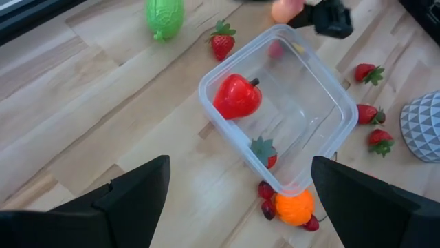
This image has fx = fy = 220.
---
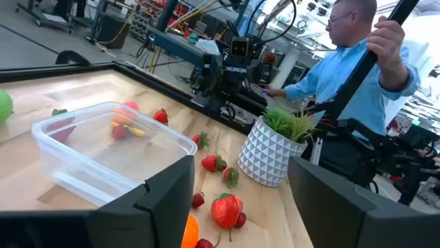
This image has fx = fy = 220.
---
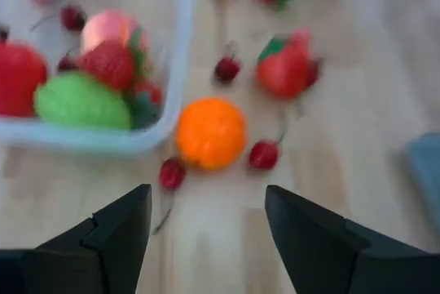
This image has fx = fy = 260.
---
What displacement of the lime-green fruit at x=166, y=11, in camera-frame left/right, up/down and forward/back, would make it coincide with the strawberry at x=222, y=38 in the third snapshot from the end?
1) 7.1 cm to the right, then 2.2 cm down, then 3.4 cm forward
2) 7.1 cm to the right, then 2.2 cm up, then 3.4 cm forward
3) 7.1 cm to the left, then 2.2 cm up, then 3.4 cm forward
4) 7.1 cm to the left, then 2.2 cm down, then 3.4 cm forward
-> 1
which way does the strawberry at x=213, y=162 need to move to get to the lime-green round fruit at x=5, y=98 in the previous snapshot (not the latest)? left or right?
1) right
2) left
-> 2
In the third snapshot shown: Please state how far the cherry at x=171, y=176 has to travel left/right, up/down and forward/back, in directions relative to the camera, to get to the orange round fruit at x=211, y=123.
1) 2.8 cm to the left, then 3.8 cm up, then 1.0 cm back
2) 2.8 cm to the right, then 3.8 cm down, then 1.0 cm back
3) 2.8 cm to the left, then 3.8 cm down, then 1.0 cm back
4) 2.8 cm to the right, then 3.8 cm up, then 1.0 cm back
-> 4
